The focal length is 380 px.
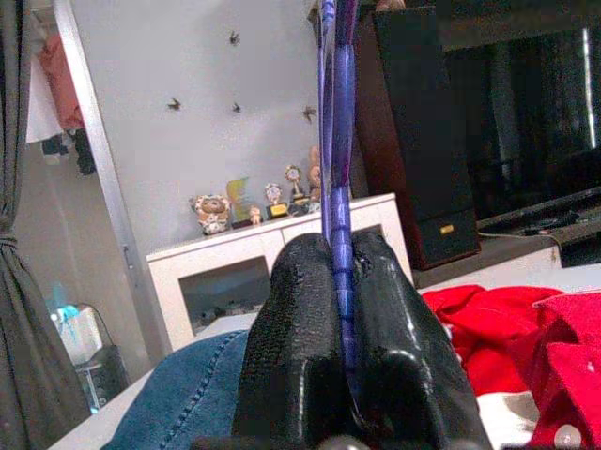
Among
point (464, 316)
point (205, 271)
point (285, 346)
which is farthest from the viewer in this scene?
point (205, 271)

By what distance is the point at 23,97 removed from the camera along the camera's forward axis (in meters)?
1.079

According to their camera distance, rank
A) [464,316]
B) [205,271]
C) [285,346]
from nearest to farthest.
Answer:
[285,346] → [464,316] → [205,271]

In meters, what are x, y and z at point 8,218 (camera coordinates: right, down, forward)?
(-0.817, -0.016, 1.047)

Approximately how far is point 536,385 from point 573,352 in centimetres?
6.3

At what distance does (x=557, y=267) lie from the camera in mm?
1292

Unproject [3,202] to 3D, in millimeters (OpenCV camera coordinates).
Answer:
(-823, -62, 1036)

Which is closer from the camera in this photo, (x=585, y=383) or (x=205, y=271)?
(x=585, y=383)

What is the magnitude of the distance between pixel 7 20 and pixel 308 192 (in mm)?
1002

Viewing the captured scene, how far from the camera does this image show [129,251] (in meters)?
1.300

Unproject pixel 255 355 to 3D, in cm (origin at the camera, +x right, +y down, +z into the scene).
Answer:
(-0.8, 2.2, 6.3)

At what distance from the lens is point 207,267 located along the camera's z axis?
0.992 metres

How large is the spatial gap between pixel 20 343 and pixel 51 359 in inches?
3.66

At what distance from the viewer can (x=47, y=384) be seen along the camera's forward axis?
108.0cm

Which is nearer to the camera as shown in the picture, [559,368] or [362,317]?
[362,317]

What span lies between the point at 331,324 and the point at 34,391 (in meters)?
1.359

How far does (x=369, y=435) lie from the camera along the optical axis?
6.1 cm

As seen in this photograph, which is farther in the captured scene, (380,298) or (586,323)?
(586,323)

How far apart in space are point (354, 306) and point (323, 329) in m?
0.012

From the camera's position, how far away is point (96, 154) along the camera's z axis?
127.4 centimetres

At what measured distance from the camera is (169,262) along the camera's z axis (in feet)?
3.169

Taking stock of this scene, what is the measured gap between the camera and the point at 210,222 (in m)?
1.269

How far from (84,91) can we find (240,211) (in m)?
0.656
